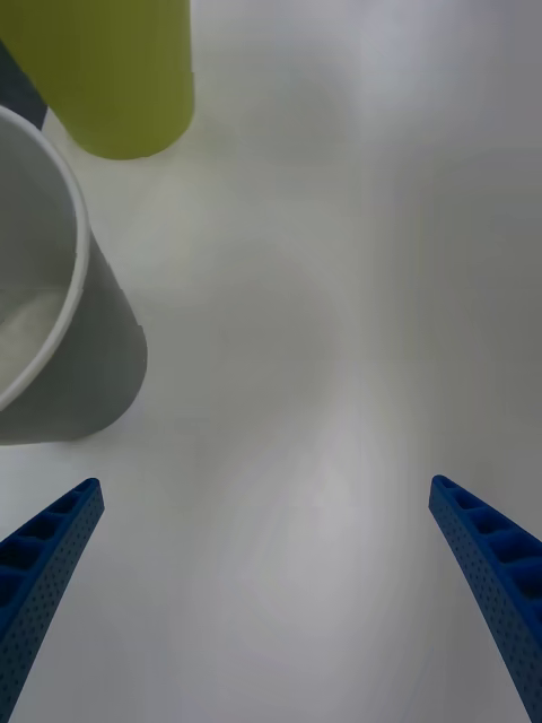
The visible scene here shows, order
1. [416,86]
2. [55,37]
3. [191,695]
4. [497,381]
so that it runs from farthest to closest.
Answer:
[416,86]
[497,381]
[191,695]
[55,37]

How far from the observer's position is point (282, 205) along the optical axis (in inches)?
19.78

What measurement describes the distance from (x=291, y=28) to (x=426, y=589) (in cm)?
66.9

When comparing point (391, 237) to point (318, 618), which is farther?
point (391, 237)

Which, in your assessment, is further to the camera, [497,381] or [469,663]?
[497,381]

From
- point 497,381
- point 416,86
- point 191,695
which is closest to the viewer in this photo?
point 191,695

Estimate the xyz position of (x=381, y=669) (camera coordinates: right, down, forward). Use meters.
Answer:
(0.099, 0.271, 0.390)

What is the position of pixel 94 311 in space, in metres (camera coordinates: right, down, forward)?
(-0.102, -0.031, 0.259)

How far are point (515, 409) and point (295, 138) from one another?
392mm

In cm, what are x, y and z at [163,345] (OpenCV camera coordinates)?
(-11.0, -1.9, 45.8)

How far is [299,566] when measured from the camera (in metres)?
0.410

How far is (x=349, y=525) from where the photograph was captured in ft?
1.378

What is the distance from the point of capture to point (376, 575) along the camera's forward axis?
0.410 metres

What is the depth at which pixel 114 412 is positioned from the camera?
411 millimetres

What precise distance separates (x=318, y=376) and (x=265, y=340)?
0.218 feet

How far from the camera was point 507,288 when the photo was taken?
0.488 meters

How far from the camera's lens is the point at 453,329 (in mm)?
473

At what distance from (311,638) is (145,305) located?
0.359 metres

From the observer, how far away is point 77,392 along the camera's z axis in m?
0.291

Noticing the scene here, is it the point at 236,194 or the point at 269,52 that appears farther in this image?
the point at 269,52

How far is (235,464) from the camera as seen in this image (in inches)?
16.96

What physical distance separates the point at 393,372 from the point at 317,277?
0.425 feet

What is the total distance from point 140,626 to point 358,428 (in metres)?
0.270
